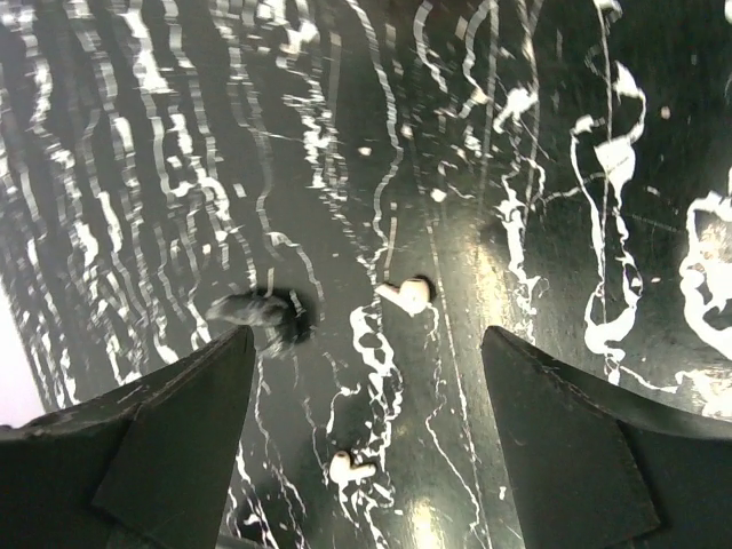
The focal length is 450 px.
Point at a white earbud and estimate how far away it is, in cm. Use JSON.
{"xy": [341, 471], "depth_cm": 29.6}
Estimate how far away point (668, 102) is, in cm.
16.9
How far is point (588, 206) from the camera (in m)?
0.192
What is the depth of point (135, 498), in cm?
7.5
